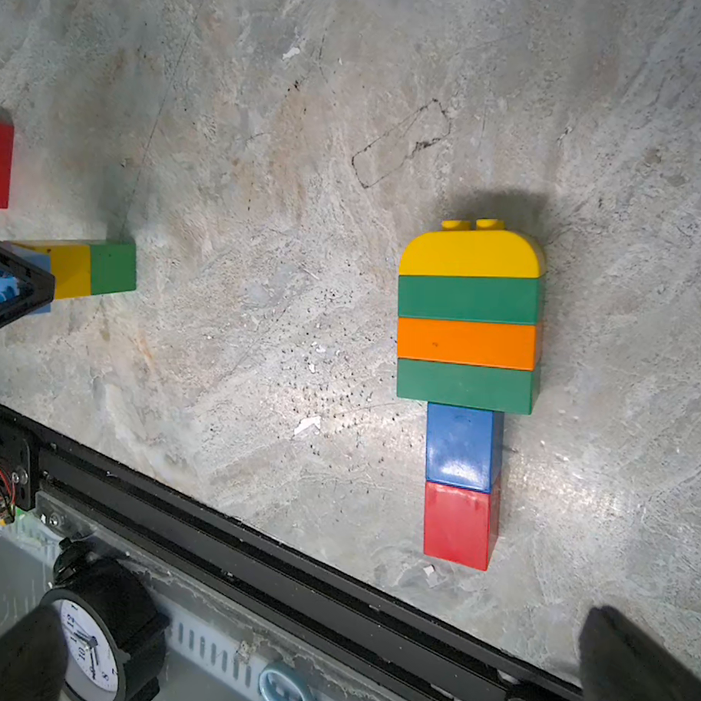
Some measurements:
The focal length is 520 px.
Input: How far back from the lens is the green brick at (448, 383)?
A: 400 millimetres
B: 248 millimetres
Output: B
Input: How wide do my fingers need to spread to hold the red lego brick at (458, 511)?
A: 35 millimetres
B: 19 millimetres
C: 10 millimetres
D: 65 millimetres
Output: A
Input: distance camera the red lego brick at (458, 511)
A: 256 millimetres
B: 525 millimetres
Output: A
